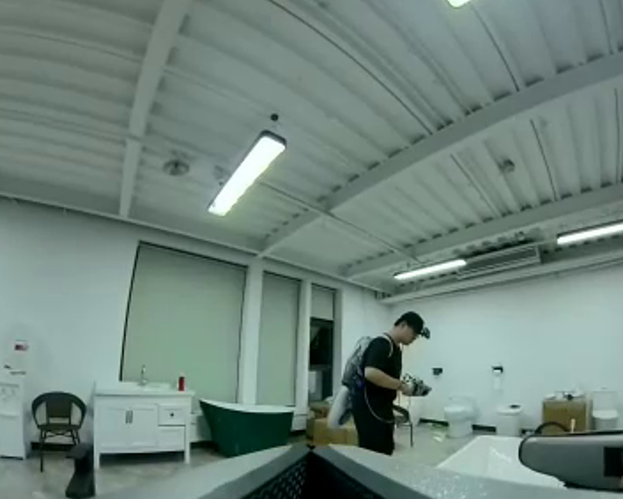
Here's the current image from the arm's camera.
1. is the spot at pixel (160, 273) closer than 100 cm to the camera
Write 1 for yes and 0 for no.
0
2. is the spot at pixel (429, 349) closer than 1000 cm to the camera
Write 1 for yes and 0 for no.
1
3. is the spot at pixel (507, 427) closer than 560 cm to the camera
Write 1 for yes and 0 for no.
1
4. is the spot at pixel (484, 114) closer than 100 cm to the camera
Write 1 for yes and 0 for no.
0
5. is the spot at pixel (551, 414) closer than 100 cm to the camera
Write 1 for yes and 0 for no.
0
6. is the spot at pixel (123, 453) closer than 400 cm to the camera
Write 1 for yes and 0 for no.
1
